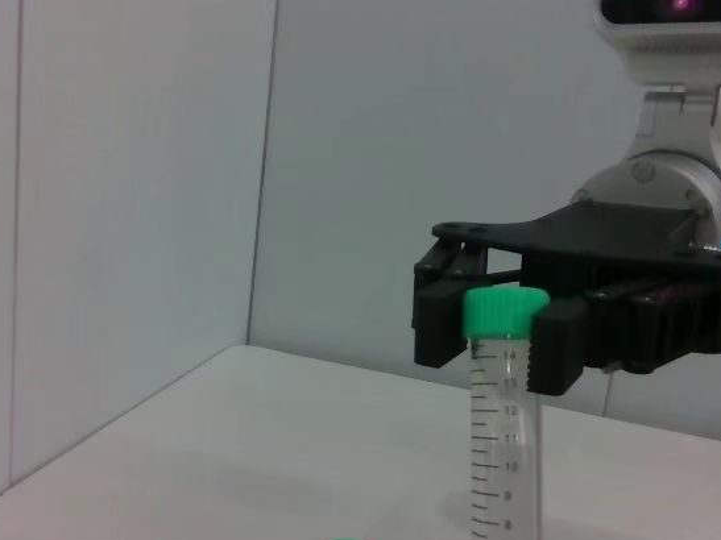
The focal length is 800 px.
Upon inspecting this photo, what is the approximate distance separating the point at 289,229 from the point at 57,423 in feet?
1.186

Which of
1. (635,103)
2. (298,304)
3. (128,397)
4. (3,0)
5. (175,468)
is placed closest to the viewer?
(3,0)

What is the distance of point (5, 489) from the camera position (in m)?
0.529

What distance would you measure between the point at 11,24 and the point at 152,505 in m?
0.313

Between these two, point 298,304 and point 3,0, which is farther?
point 298,304

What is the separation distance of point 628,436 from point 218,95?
1.632 feet

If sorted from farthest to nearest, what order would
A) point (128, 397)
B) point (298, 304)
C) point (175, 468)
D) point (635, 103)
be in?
point (298, 304) → point (635, 103) → point (128, 397) → point (175, 468)

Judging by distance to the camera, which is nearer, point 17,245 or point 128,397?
point 17,245

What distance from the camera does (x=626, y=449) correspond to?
743 mm

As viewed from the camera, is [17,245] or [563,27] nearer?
[17,245]

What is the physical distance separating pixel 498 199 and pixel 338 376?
24.3 centimetres

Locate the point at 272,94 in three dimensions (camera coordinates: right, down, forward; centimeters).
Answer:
(-9.3, -18.4, 84.4)

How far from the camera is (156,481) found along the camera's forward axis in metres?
0.567

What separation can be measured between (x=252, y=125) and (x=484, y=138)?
23.2 cm

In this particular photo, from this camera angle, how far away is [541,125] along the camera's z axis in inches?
31.03

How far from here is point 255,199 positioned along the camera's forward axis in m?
0.854

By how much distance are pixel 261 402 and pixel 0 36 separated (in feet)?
1.296

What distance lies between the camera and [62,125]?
1.698ft

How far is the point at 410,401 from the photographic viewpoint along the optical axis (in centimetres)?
78.7

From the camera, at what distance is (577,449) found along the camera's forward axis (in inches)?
28.66

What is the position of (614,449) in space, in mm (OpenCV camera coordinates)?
(230, 164, 739)

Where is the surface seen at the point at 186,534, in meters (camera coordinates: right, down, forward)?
(-0.111, 0.168, 0.507)

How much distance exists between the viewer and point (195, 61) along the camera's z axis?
676 mm
